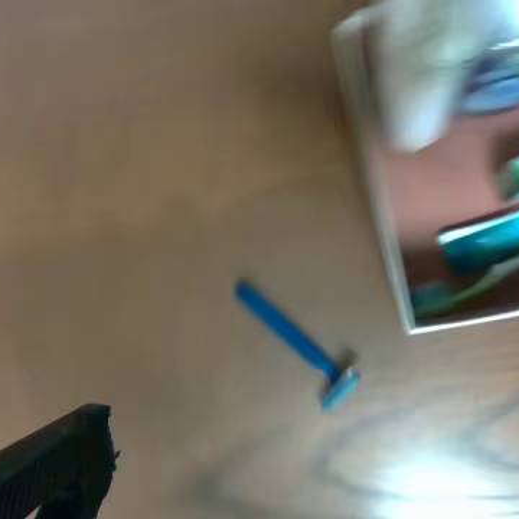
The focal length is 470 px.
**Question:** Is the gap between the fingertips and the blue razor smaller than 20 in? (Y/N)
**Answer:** Y.

